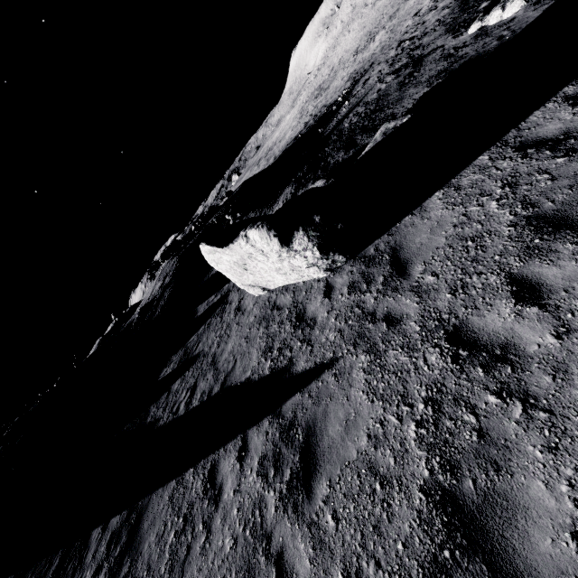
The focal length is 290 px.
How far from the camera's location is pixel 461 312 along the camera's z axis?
4.39 meters

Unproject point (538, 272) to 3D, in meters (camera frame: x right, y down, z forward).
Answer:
(3.38, -0.23, 3.91)

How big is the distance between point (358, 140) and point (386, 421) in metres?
13.0

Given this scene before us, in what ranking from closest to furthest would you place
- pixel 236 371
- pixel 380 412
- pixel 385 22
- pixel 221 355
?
pixel 380 412 < pixel 236 371 < pixel 221 355 < pixel 385 22

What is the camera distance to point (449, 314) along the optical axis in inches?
178

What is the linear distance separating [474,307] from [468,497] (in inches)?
96.0

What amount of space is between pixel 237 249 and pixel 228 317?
3928mm

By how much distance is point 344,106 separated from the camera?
849 inches

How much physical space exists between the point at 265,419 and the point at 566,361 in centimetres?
508

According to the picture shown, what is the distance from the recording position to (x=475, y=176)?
5.93 metres

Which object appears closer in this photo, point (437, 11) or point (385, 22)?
point (437, 11)

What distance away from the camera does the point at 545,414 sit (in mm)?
3031

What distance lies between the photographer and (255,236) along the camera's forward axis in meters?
7.52

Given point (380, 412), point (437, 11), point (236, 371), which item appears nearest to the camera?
point (380, 412)

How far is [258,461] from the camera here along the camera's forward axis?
564cm

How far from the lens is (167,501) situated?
7.03m

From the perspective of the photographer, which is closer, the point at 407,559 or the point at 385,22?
the point at 407,559

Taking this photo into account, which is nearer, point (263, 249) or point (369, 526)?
point (369, 526)

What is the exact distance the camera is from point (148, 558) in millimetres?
6285

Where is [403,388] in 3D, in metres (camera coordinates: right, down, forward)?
(1.72, 1.50, 4.36)

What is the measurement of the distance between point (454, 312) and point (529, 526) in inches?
102

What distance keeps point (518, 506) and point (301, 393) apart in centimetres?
368

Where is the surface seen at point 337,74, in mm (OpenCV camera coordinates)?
(7534, -33445, 45062)
